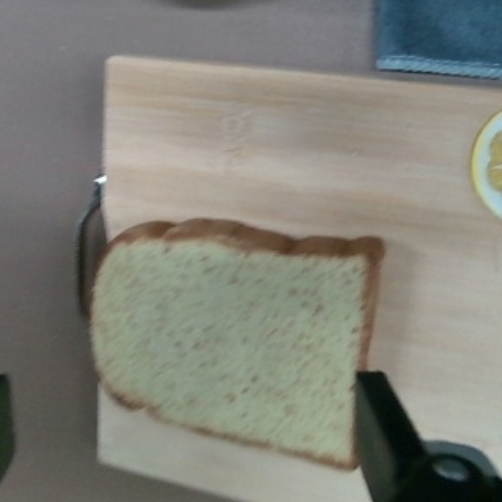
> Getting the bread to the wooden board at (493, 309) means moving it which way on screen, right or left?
right
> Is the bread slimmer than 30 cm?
Yes
